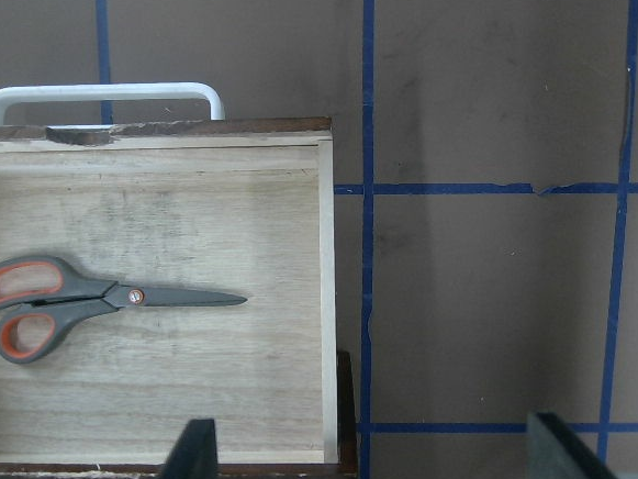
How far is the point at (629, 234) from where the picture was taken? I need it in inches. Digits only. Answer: 18.6
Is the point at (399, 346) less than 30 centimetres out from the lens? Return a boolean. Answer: false
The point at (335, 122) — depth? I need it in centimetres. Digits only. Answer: 46.8
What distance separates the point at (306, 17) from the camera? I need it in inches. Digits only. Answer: 17.9
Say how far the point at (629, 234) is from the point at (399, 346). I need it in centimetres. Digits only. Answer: 24.1
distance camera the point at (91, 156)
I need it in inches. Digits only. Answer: 13.7
